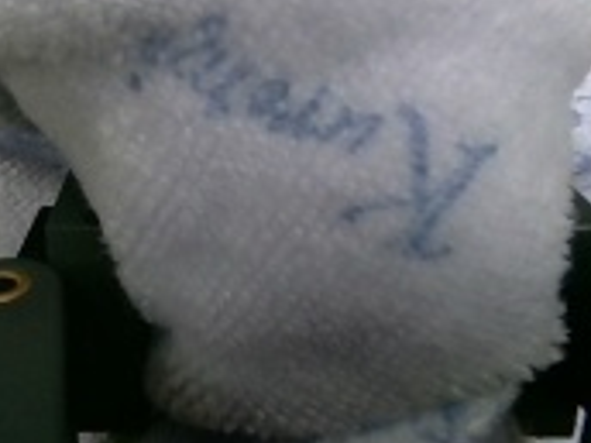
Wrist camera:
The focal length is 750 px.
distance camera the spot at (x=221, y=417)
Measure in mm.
79
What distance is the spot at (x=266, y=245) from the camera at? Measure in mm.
69
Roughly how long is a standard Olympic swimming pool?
50 metres
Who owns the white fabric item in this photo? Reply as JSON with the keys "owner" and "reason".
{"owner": null, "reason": "The photo can't show who the fabric item belongs to."}
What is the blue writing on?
White fuzzy fabric
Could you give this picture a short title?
Blue handwriting on fluffy white fabric
